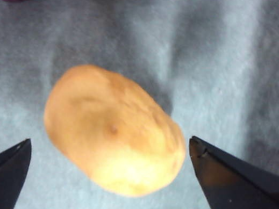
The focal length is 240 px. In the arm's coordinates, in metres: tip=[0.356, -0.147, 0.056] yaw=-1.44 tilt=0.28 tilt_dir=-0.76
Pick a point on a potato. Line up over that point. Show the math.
Potato: at (115, 131)
Where the gripper would land: (111, 145)
Offset right in the image ~ -0.001 m
Offset up in the image ~ 0.011 m
Image right, in the arm's axes = (cos(yaw), sin(yaw)) = (cos(-1.44), sin(-1.44)) = (0.130, -0.991)
Image up, in the arm's axes = (-sin(yaw), cos(yaw)) = (0.991, 0.130)
Move = offset right * image right + offset up * image up = -0.001 * (0.130, -0.991) + 0.011 * (0.991, 0.130) = (0.011, 0.002) m
New position = tip + move = (0.356, -0.147) + (0.011, 0.002) = (0.367, -0.145) m
Distance to move = sqrt(0.011**2 + 0.002**2) = 0.011 m
Already lined up (within 0.02 m)? 0.011 < 0.02, so yes
